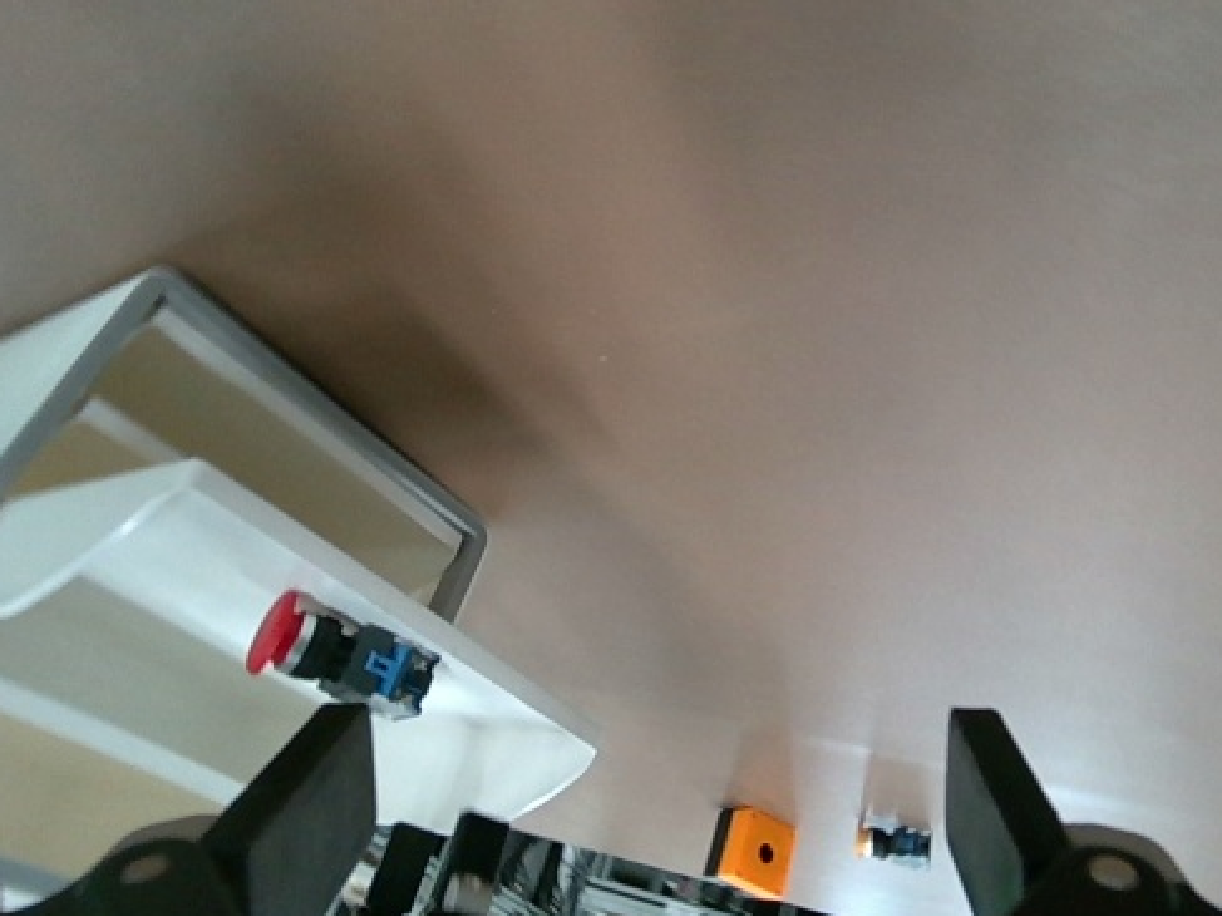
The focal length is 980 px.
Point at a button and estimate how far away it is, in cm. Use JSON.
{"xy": [324, 646], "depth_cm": 44.0}
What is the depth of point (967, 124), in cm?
32.7
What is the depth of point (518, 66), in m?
0.36
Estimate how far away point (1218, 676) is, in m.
0.57
